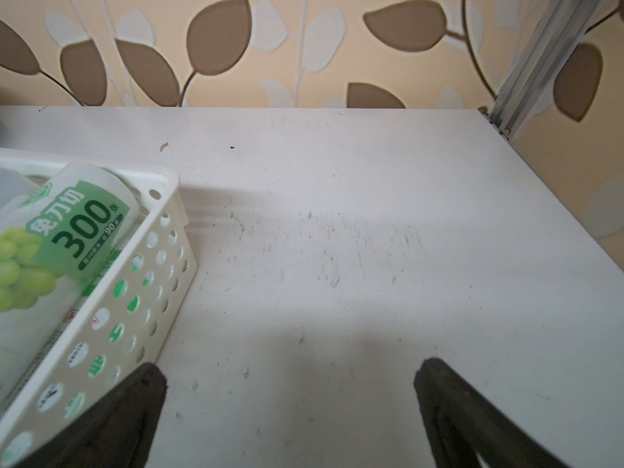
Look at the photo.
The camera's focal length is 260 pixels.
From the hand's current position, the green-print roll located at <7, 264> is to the left.
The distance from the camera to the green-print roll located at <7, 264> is 11.8 centimeters.
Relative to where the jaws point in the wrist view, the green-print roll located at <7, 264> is 2.2 centimeters up.
